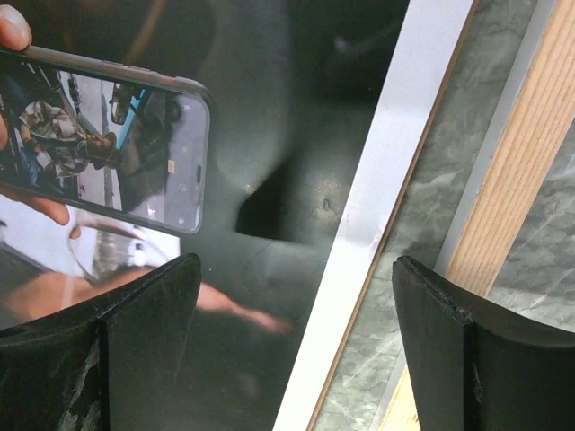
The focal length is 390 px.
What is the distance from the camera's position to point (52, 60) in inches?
6.41

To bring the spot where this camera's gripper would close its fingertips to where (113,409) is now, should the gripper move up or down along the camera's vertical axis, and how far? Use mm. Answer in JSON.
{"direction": "down", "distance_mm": 24}

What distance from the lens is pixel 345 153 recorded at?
13.8 cm

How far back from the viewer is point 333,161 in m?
0.141

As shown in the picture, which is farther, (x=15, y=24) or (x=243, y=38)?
(x=15, y=24)

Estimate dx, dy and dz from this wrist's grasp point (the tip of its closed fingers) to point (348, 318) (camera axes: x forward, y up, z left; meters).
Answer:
(0.021, -0.027, -0.023)

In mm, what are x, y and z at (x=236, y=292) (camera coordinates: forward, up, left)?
(185, -36, 23)

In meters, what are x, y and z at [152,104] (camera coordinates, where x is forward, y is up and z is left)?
(0.156, 0.044, 0.053)

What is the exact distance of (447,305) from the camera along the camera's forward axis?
90 mm

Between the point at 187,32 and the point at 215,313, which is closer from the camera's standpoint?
the point at 187,32

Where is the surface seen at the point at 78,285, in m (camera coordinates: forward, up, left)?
(0.221, -0.038, 0.114)

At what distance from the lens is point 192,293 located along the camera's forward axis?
0.468 feet

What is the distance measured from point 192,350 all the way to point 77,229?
0.086 meters

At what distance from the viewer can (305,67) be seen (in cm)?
12.9

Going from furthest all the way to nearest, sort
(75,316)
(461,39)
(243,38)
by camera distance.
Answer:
(243,38), (461,39), (75,316)

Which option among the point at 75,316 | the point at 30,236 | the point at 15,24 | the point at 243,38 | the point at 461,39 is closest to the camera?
the point at 75,316

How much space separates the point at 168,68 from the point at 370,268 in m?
0.109

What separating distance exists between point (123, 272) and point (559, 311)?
0.646 feet

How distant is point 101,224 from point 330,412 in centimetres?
15.1

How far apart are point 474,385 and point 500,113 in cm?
8.2

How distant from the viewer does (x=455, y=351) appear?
8.3cm

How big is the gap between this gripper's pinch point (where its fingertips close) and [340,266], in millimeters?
21

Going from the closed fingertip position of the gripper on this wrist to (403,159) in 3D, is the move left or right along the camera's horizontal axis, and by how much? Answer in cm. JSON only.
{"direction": "right", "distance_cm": 3.6}

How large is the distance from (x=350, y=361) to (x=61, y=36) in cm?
18.5

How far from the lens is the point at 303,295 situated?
173mm

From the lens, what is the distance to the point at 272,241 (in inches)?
6.51

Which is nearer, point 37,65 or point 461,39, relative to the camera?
point 461,39
